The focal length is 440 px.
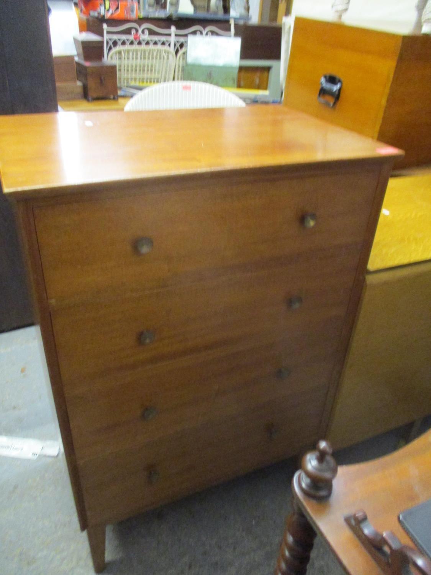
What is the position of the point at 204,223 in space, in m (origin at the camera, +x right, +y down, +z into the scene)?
(-0.02, -0.10, 0.73)

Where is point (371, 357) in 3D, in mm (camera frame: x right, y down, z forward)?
(379, 169, 1078)

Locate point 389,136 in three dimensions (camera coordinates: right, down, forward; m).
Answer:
(0.47, -0.41, 1.20)

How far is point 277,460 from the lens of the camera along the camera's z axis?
46.1 inches

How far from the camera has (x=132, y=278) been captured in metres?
0.72

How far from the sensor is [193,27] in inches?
115

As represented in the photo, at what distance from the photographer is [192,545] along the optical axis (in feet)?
3.63

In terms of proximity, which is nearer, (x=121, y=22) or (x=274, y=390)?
(x=274, y=390)

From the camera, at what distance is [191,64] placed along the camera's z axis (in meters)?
1.95

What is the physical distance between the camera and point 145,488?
1000 mm

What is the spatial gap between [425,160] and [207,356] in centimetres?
97

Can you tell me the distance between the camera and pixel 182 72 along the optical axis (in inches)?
107

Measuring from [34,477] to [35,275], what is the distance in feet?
2.79

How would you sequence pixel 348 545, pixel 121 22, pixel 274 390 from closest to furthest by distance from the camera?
pixel 348 545 → pixel 274 390 → pixel 121 22

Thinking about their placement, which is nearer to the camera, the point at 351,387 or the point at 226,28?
the point at 351,387

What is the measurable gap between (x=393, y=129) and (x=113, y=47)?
201 centimetres

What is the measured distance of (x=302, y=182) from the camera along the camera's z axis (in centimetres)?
76

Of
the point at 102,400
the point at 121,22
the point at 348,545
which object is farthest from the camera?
the point at 121,22

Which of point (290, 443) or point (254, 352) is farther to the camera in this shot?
point (290, 443)

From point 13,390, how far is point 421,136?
4.97 ft

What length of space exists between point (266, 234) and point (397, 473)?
1.40 ft

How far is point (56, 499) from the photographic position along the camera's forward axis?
1.19 metres

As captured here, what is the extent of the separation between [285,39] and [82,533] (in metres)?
1.81
